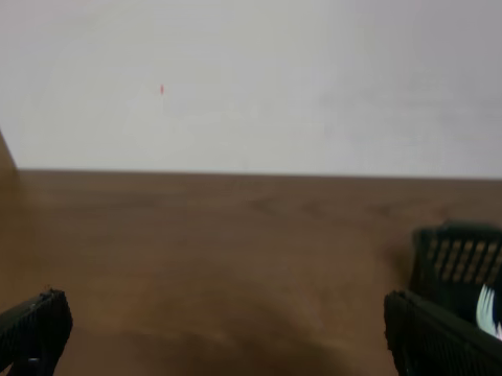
State whether the black basket at pixel column 473, row 256 appears left or right of the gripper. Tell me briefly. -> right
How far should I advance the hand so its fingertips are level with the black basket at pixel column 473, row 256? Tell me briefly. -> Around 23.7 centimeters to go.
